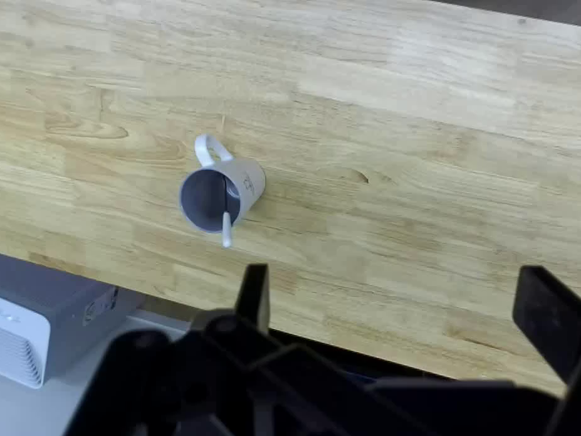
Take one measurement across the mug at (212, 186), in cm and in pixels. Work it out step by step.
Actual size ≈ 8.8 cm
Edges: (190, 173), (250, 208)
Apparent size = sqrt((250 - 190)^2 + (208 - 173)^2) = 69 px
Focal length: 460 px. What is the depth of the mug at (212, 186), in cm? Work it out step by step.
Depth = focal length * actual size / apparent size = 460 * 8.8 / 69 = 58.7 cm
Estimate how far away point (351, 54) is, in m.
0.605
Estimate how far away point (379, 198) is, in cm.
65.6
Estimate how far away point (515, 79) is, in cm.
57.6
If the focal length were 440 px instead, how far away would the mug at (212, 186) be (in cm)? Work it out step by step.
Depth = focal length * actual size / apparent size = 440 * 8.8 / 69 = 56.1 cm
